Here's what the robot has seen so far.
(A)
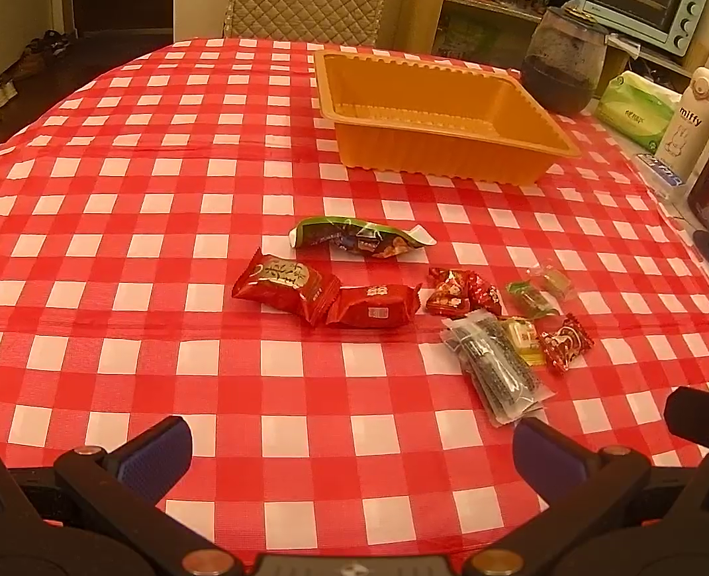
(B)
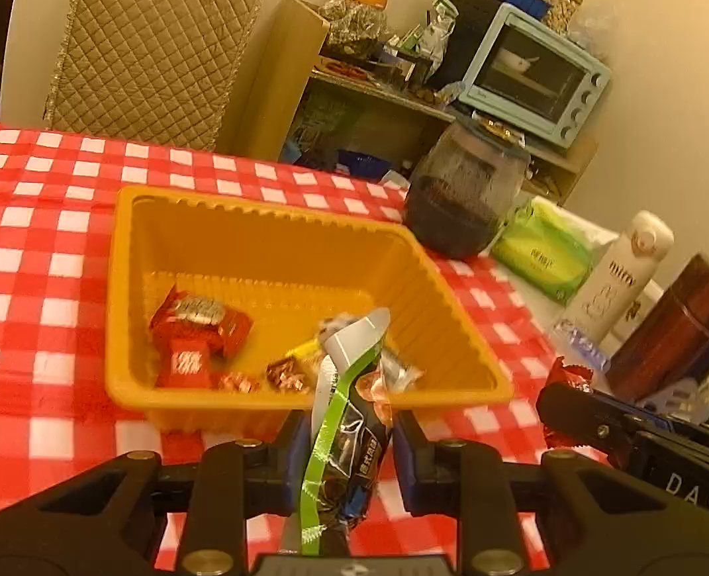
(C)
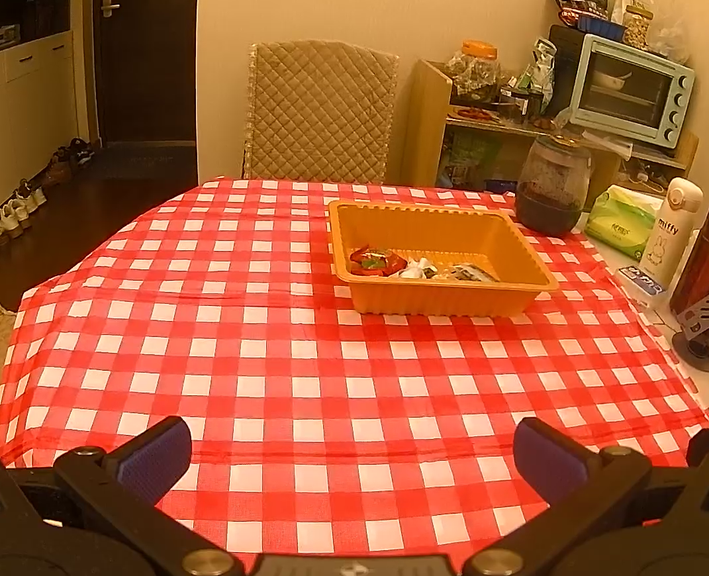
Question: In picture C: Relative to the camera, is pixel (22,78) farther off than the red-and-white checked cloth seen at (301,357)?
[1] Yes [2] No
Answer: [1] Yes

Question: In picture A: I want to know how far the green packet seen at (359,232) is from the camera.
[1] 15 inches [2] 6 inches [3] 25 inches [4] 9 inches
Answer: [1] 15 inches

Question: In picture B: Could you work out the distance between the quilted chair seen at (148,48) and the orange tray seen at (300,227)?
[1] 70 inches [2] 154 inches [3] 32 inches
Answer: [3] 32 inches

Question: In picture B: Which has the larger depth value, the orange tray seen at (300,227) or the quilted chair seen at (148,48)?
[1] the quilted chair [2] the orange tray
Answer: [1] the quilted chair

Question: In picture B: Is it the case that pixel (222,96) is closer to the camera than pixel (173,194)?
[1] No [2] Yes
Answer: [1] No

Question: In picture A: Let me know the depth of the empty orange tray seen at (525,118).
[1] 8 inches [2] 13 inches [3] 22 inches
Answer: [3] 22 inches

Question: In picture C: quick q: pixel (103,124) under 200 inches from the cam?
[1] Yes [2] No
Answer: [1] Yes

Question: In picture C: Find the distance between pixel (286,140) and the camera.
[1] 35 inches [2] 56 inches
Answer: [2] 56 inches

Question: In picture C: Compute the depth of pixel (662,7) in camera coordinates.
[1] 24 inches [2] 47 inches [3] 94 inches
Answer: [2] 47 inches

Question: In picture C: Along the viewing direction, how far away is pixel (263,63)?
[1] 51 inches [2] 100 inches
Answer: [1] 51 inches

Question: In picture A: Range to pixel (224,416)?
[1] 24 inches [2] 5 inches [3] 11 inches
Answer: [3] 11 inches

